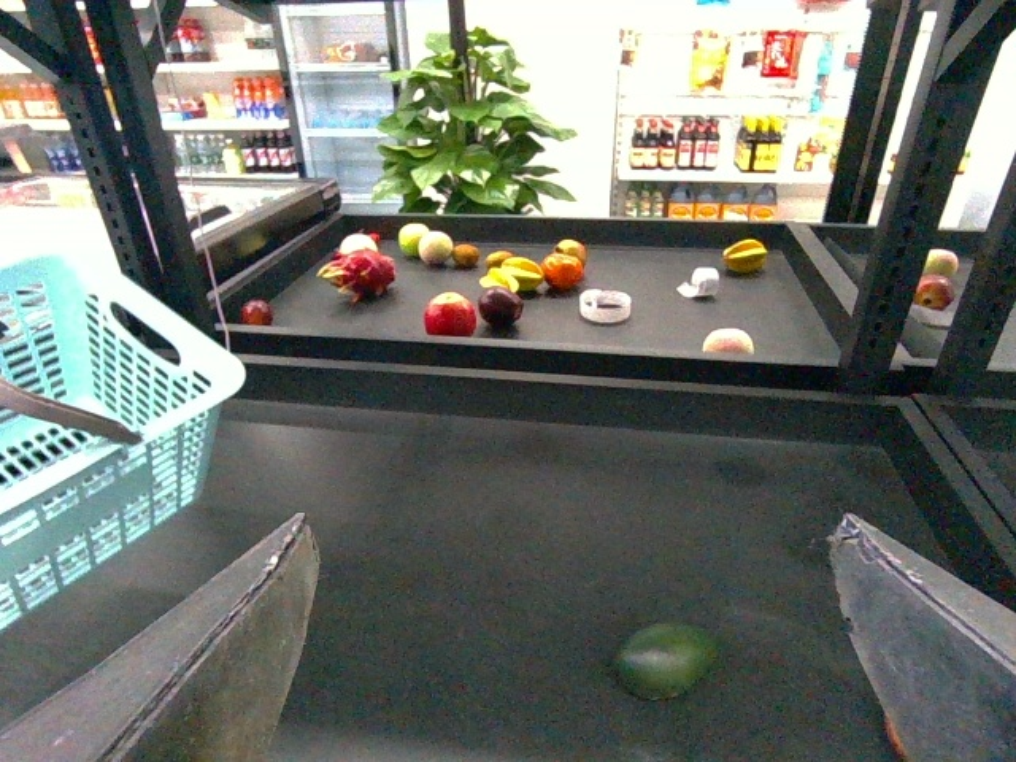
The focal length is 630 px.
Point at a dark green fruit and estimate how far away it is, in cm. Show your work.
Pixel: (667, 661)
Opposite edges: (615, 661), (715, 661)
Size in the image = 715 − 615 = 100 px
Real size ≈ 8.6 cm
Distance from the camera = focal length × real size ÷ size in the image = 630 × 8.6 ÷ 100 = 54.2 cm
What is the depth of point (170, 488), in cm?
52.1
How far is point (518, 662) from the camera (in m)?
0.577
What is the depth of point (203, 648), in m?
0.070
